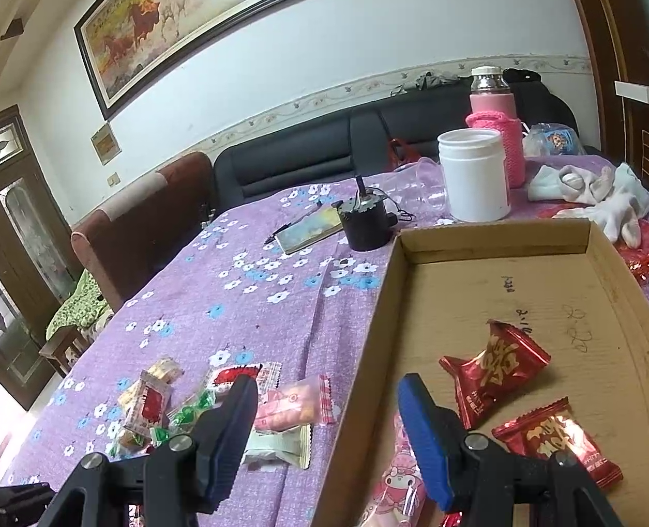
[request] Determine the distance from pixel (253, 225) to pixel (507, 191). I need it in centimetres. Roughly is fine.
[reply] 47
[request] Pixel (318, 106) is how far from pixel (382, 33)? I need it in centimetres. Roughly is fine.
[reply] 54
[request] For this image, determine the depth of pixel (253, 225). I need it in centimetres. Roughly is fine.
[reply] 63
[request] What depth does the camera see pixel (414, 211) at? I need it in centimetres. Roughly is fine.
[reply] 43
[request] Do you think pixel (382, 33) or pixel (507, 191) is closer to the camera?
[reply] pixel (507, 191)
